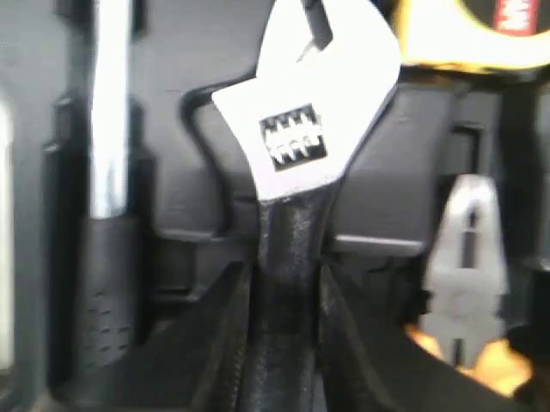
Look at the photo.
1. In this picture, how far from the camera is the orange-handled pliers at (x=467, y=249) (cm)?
12.8
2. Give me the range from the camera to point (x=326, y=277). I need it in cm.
10.8
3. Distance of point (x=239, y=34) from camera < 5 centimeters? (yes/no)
no
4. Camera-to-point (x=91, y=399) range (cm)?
5.2
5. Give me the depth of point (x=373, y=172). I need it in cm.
11.7
